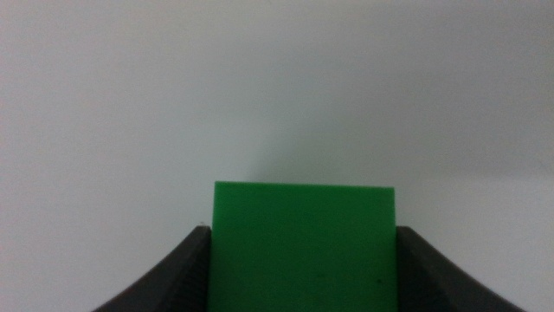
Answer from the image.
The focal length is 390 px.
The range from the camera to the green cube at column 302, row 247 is 4 in.
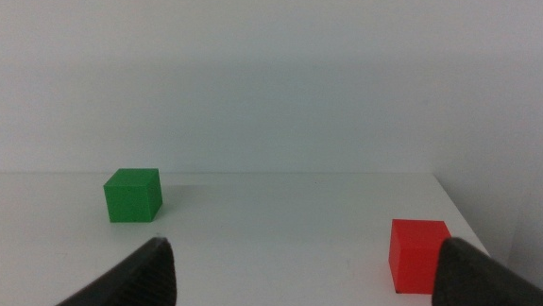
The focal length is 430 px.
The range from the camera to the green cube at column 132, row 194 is 20 in.
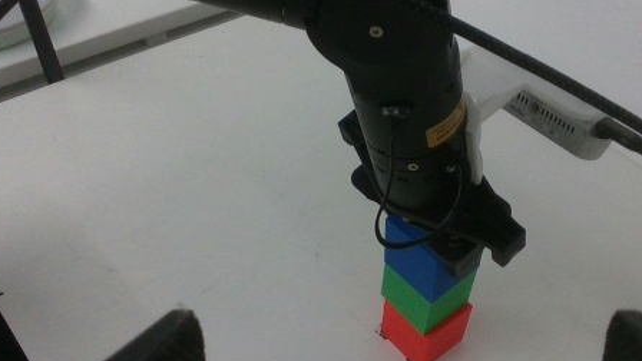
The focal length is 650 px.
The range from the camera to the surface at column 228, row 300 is 22 in.
